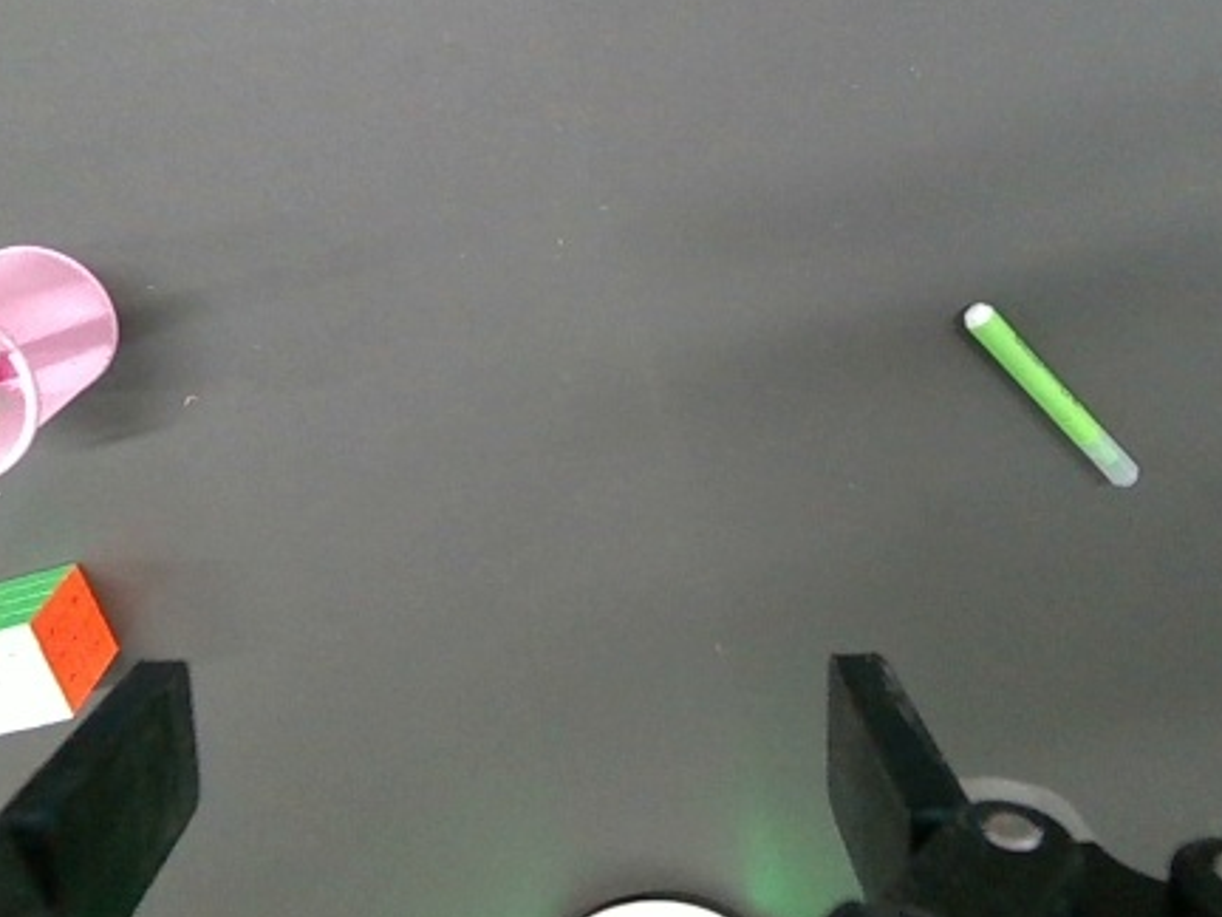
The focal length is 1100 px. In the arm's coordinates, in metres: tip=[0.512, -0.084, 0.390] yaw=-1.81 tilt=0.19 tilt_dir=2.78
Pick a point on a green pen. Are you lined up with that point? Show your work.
Green pen: pixel (1005, 343)
Going straight down, the gripper lands at: (580, 216)
Offset right in the picture ≈ 0.212 m
Offset up in the picture ≈ -0.066 m
Picture right, in the arm's axes = (cos(yaw), sin(yaw)) = (cos(-1.81), sin(-1.81)) = (-0.237, -0.972)
Picture up, in the arm's axes = (-sin(yaw), cos(yaw)) = (0.972, -0.237)
Move = offset right × picture right + offset up × picture up = 0.212 × (-0.237, -0.972) + (-0.066) × (0.972, -0.237) = (-0.114, -0.190) m
Goal = tip + move = (0.512, -0.084) + (-0.114, -0.190) = (0.398, -0.274) m
Length of the move = √((-0.114)² + (-0.190)²) = 0.222 m
Lined up (within 0.02 m)? 0.222 ≥ 0.02, so no
